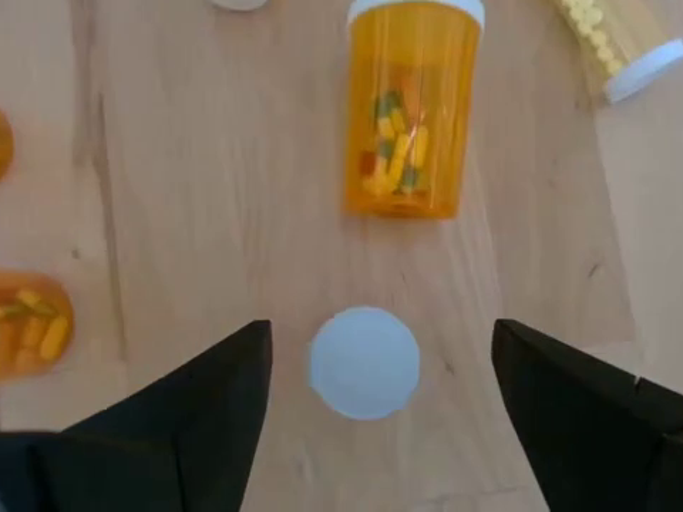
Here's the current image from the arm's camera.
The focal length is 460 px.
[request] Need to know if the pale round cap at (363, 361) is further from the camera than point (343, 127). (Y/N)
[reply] N.
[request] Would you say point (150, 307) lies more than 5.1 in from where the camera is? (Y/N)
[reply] Y.
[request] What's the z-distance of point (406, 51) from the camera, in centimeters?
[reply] 14 cm.
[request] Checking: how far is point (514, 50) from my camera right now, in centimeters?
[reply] 18 cm.
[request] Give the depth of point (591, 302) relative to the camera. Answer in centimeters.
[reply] 17 cm.
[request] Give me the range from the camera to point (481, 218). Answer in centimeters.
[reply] 17 cm.
